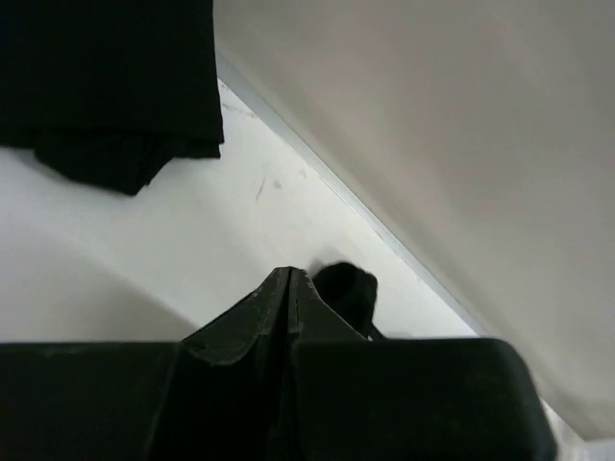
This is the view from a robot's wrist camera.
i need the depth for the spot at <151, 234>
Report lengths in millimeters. It's 278 millimeters away.
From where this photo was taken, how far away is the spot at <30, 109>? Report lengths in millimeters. About 216 millimeters.
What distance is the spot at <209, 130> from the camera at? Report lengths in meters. 0.293 meters.
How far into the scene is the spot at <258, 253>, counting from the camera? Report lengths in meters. Roughly 0.331 meters.
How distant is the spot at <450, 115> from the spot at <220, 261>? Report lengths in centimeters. Somewhere around 22.7 centimeters.
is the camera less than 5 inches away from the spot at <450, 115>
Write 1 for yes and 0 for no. 0
